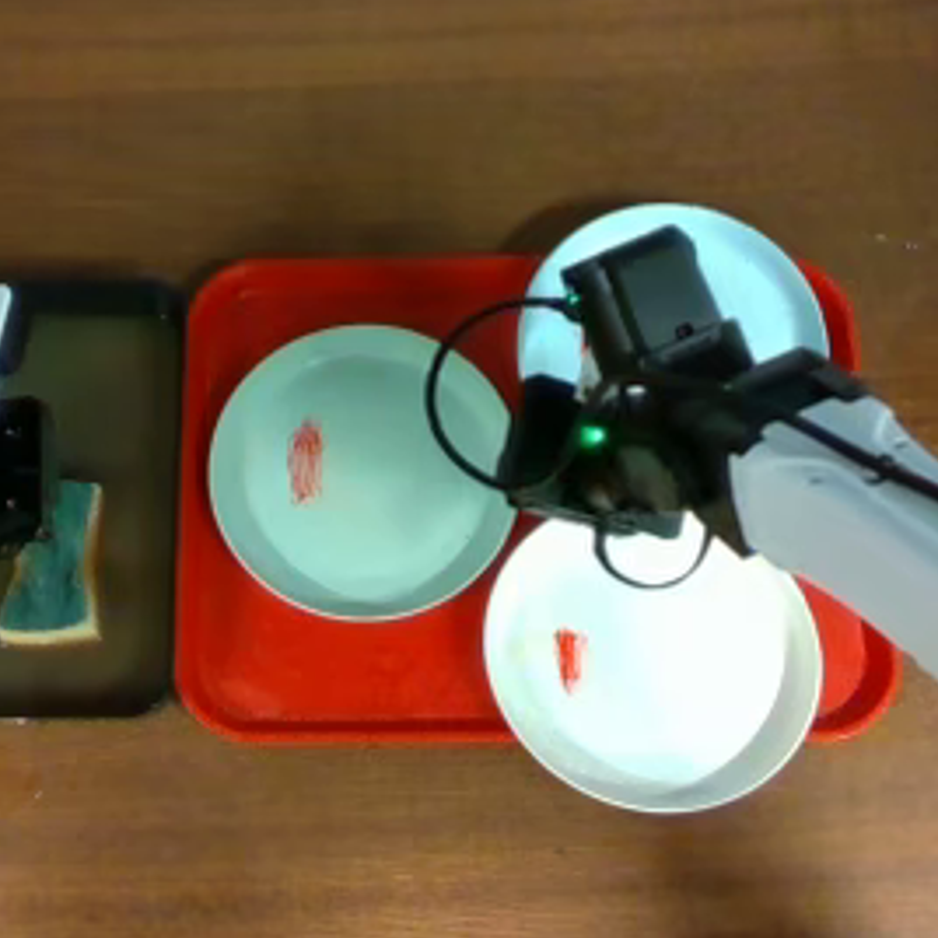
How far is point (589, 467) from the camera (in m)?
0.785
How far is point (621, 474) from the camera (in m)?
0.762
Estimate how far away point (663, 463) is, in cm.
65.4
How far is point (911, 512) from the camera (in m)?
0.554
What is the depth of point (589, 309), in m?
0.732
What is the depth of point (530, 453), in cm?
80.6
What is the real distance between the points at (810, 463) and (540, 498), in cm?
22.1
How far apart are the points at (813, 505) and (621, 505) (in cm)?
20.4
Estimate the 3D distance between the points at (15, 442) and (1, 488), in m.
0.020
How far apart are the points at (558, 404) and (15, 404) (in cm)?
27.8
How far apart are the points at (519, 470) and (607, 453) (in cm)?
5.2
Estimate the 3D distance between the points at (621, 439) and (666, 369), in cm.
6.4
